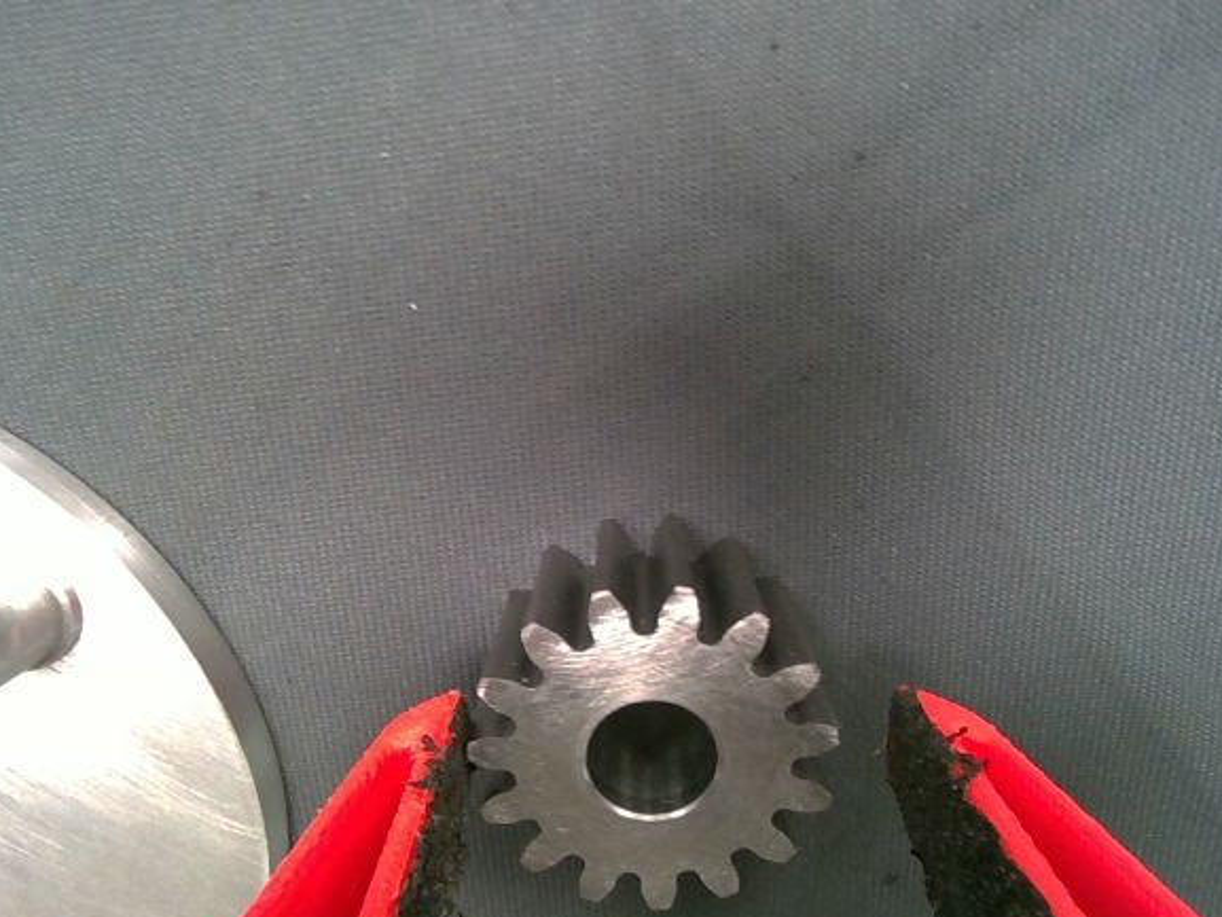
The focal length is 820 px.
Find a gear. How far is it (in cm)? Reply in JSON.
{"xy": [653, 746], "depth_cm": 9.7}
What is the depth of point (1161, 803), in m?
0.123
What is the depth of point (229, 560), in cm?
11.2
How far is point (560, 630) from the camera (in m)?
0.084
